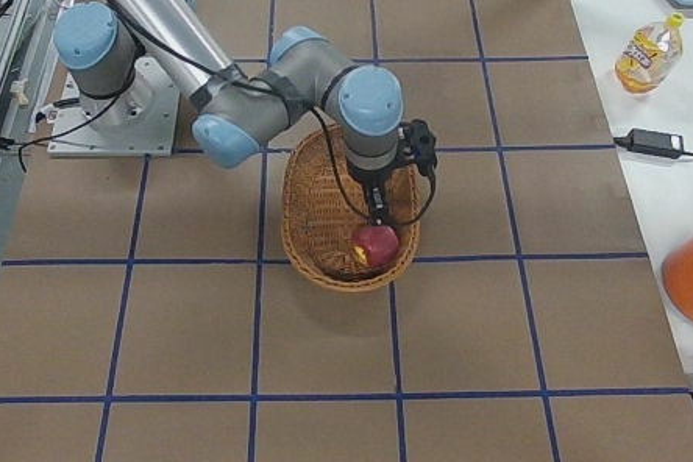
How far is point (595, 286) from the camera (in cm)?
103.3
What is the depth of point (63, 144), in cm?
117.7
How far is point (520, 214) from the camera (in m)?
1.106
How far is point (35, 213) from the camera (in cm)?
111.5
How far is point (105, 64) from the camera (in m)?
1.045
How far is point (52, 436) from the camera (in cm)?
91.8
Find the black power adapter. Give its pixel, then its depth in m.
(665, 144), 1.255 m
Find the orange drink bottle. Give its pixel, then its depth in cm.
(653, 50), 125.1 cm
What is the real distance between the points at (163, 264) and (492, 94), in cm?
77.3
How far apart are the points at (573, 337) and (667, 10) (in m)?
0.951
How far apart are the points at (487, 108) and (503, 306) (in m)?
0.434
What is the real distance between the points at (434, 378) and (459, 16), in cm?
83.6
